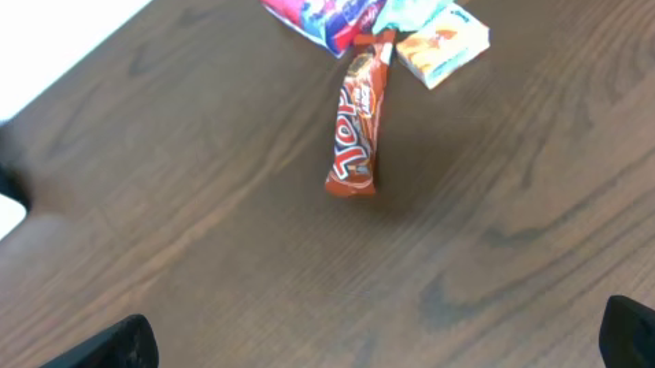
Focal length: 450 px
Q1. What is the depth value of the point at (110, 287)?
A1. 0.457 metres

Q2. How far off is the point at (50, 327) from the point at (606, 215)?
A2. 0.523 metres

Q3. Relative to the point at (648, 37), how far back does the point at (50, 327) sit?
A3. 0.098 metres

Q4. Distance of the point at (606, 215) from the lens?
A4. 0.325 metres

